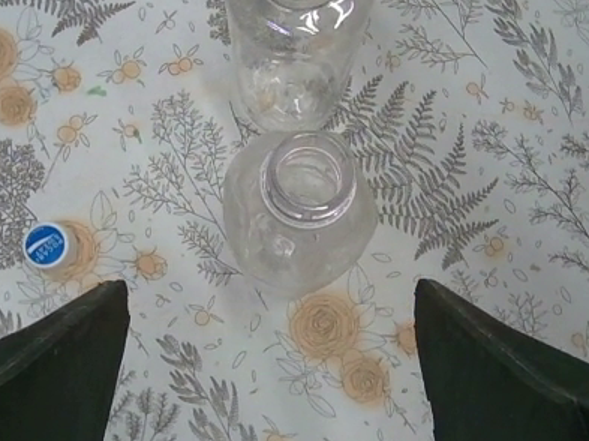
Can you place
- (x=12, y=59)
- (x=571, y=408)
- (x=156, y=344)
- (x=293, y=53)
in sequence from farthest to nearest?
(x=12, y=59), (x=156, y=344), (x=293, y=53), (x=571, y=408)

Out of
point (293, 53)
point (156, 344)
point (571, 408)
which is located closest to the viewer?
point (571, 408)

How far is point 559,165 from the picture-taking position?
0.397m

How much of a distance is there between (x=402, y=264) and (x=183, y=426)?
171 millimetres

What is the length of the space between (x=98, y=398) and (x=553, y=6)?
41.2 cm

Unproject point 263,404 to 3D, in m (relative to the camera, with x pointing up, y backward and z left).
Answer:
(-0.114, -0.364, 0.020)

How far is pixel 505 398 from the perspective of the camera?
91mm

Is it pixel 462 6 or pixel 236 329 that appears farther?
pixel 462 6

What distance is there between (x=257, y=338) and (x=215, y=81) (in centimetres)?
17.2

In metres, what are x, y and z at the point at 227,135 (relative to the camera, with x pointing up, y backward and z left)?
(0.056, -0.389, 0.045)

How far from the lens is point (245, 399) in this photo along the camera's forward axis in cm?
36.4

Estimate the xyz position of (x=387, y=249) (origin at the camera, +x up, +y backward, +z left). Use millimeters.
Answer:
(-19, -383, -60)

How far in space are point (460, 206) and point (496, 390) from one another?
30.6cm

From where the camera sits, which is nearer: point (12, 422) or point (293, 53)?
point (12, 422)

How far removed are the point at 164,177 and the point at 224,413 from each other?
154 millimetres

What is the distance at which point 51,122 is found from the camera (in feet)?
1.268

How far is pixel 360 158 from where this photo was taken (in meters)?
0.392

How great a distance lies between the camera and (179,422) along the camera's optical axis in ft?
1.182

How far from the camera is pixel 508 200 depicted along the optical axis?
392mm

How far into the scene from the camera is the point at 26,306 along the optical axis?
14.45 inches

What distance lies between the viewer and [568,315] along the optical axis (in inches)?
15.01

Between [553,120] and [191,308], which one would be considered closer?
[191,308]

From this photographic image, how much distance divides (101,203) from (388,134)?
19.5 cm
